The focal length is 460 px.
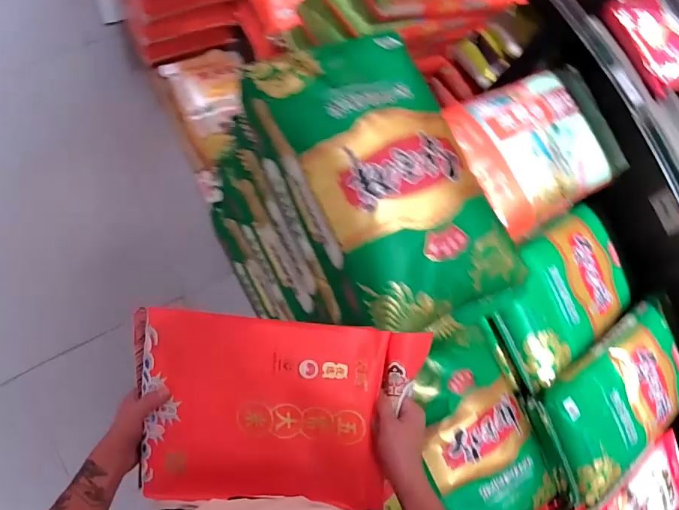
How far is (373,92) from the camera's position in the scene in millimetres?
856

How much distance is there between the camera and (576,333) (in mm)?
1155

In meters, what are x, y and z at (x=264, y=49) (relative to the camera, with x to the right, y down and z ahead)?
(-0.252, -0.710, 1.465)

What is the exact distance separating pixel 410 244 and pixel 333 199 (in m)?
0.155

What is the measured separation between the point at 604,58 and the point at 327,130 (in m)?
0.725

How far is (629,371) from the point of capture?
1.057 m

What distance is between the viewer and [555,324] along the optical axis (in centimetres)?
114.8

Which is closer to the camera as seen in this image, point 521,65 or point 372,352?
point 372,352

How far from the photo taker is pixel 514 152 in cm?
106.4

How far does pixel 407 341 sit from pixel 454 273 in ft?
0.916

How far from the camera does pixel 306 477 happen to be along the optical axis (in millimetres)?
518

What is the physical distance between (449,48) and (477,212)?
762 millimetres

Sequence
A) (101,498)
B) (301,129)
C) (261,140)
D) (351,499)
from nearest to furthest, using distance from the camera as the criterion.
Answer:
1. (101,498)
2. (351,499)
3. (301,129)
4. (261,140)

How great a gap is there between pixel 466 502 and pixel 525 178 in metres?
0.817

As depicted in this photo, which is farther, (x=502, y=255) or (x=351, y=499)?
(x=502, y=255)

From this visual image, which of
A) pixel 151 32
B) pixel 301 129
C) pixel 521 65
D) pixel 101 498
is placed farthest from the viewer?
pixel 151 32

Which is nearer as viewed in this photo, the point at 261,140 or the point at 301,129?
the point at 301,129

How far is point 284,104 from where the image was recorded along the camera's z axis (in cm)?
83.0

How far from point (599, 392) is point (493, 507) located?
1.328ft

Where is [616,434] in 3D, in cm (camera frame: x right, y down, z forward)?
(73.8, 45.6, 99.2)

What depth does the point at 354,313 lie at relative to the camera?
32.93 inches

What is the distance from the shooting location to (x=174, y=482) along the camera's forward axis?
498 millimetres

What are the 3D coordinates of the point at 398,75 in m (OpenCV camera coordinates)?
(0.122, -0.376, 0.907)
